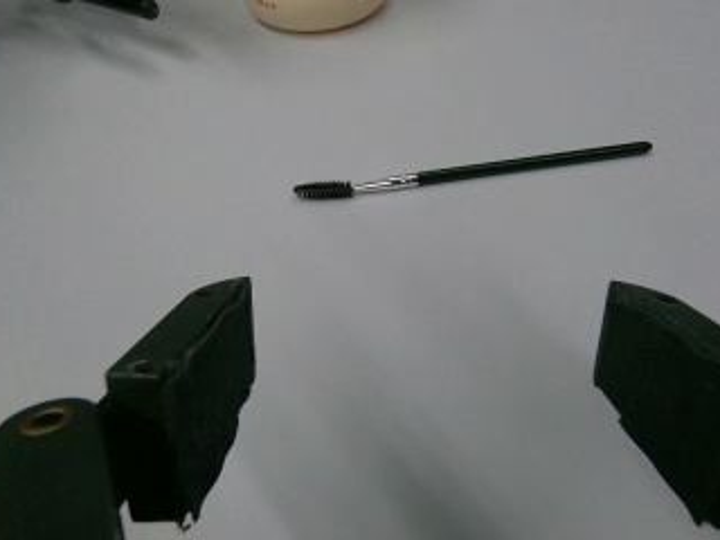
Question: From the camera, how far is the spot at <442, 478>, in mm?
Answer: roughly 142 millimeters

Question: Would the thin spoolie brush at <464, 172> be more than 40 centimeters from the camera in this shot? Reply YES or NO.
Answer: NO

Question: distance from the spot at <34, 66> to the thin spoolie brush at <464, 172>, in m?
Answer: roughly 0.293 meters

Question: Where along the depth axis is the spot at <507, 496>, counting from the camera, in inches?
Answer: roughly 5.4 inches

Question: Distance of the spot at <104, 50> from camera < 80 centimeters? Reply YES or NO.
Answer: YES

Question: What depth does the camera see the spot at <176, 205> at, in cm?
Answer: roughly 22.7 centimeters

